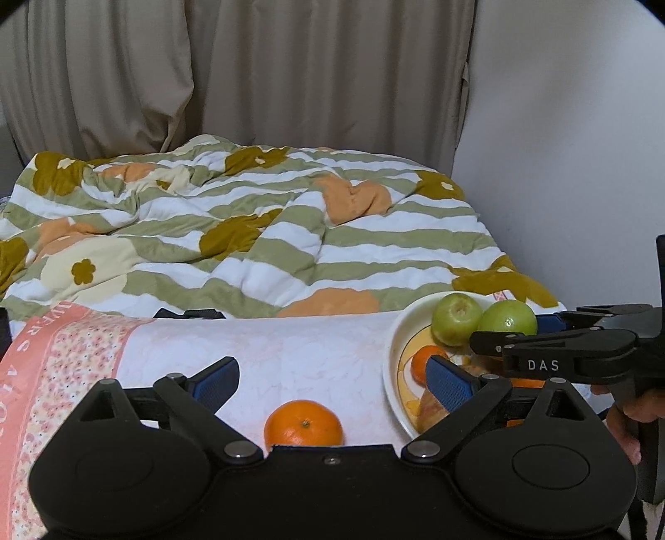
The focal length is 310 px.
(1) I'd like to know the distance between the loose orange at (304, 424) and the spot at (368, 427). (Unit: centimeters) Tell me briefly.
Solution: I'd say 7.0cm.
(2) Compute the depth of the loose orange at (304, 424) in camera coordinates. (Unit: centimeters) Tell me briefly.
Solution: Somewhere near 20.0cm.
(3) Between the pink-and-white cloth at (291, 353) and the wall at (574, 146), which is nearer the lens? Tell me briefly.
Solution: It's the pink-and-white cloth.
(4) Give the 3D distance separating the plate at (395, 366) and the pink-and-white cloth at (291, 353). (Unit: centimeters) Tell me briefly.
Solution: The distance is about 9.8cm.
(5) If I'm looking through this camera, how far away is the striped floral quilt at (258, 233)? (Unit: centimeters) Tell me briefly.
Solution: It's about 66.7cm away.
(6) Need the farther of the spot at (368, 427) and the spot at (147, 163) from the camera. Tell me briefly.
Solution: The spot at (147, 163) is the more distant one.
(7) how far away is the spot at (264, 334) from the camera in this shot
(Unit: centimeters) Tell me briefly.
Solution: I'd estimate 30.7cm.
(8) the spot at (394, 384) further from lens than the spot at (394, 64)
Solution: No
